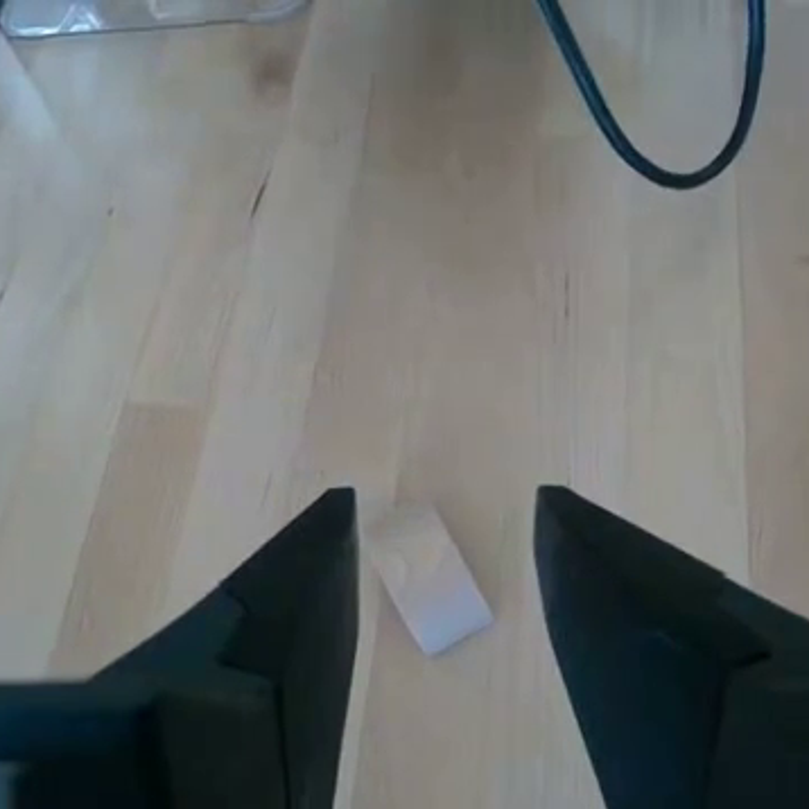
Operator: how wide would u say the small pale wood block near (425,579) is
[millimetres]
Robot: 32
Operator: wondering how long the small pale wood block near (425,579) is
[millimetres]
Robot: 57
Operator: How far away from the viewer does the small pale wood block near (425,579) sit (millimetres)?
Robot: 277
